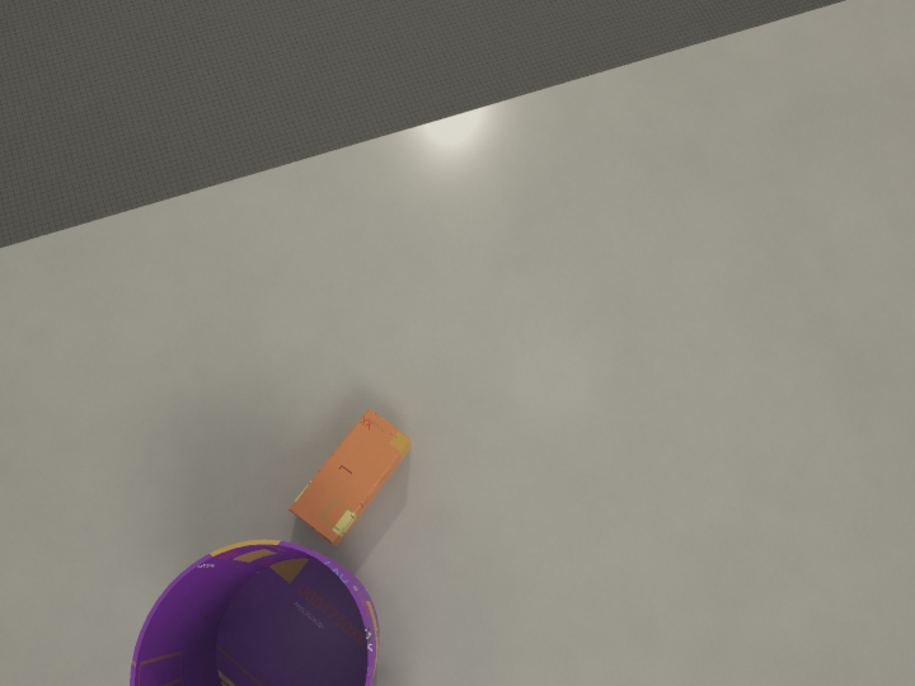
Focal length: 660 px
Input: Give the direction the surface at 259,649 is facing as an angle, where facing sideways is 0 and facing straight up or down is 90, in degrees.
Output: 90
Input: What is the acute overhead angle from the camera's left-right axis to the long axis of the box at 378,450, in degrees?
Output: 54
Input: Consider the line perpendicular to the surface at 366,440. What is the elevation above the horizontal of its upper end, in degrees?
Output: 90
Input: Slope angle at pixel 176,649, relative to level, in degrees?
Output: 89
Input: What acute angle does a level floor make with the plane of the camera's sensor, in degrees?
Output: 20
